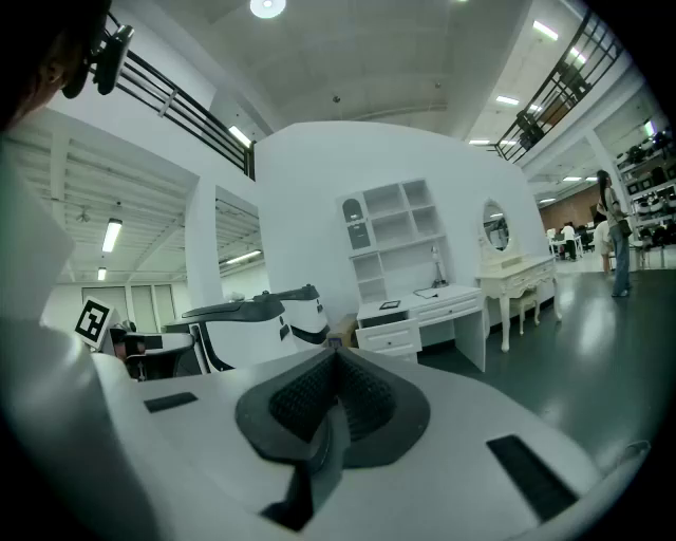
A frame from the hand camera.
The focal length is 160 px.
<question>What's the distance to the surface at column 268, row 197 from the camera position? (Unit: m)</question>
<answer>about 2.09 m</answer>
<question>What's the distance from my viewpoint to the surface at column 222, row 209? (Unit: m)</question>
<answer>about 2.22 m</answer>
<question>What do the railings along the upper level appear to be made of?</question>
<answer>Dark painted metal</answer>
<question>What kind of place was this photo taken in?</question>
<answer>A large indoor workspace with an upper level</answer>
<question>Of the surface at column 323, row 168 and the surface at column 236, row 238, is the latter farther from the camera?</question>
<answer>yes</answer>
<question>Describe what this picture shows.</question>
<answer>A fisheye view over a pale device with a dark centre shows white furniture against a white wall, including shelves and a dressing table with an oval mirror, with people in the background on the right.</answer>
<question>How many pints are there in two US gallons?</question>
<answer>16 pints</answer>
<question>Is the desk at column 421, row 317 farther from the camera than the surface at column 385, row 288, or is it the other way around?</question>
<answer>the surface at column 385, row 288</answer>
